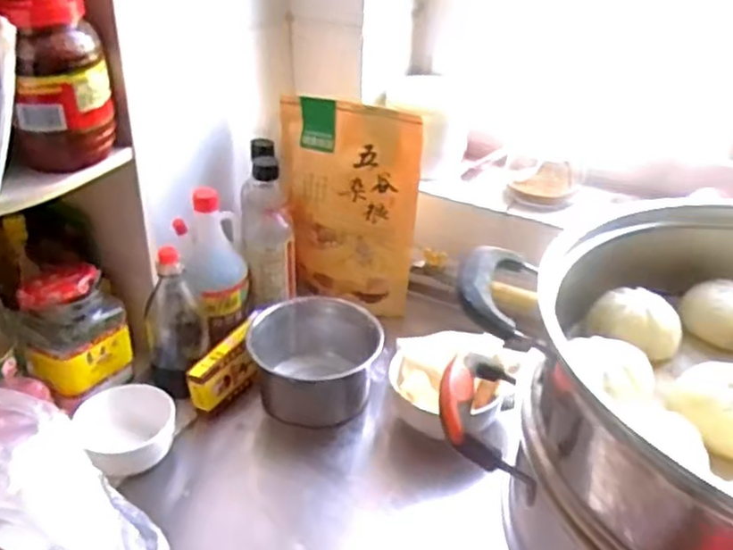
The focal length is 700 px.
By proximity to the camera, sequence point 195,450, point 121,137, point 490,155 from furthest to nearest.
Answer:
1. point 490,155
2. point 195,450
3. point 121,137

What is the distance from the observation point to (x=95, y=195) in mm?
749

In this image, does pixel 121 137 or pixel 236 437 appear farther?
pixel 236 437

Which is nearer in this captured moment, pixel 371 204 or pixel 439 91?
pixel 371 204

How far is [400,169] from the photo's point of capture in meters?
0.89

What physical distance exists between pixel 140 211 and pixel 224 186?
0.19 meters

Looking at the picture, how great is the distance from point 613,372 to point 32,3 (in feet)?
1.78

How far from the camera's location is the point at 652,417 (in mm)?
406

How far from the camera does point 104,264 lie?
81.7 cm

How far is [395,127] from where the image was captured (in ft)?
2.86

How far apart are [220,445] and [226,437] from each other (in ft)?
0.04

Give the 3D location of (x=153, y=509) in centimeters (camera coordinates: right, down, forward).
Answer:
(-22.3, 24.5, 73.5)

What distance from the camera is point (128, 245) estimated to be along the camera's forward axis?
2.611 feet

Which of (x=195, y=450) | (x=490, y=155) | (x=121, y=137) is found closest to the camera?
(x=121, y=137)

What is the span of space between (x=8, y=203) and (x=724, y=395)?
0.59m

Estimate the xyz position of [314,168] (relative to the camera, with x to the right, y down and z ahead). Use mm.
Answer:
(-68, -140, 923)

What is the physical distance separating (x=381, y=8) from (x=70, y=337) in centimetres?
57.7

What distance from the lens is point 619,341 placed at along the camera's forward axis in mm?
458

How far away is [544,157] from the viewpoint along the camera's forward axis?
938 mm

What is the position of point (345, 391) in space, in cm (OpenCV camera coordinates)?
(-2.4, 13.6, 82.0)

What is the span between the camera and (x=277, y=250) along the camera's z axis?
879mm

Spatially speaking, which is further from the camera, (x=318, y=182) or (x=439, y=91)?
(x=439, y=91)

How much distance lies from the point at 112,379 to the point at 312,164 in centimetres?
36.5
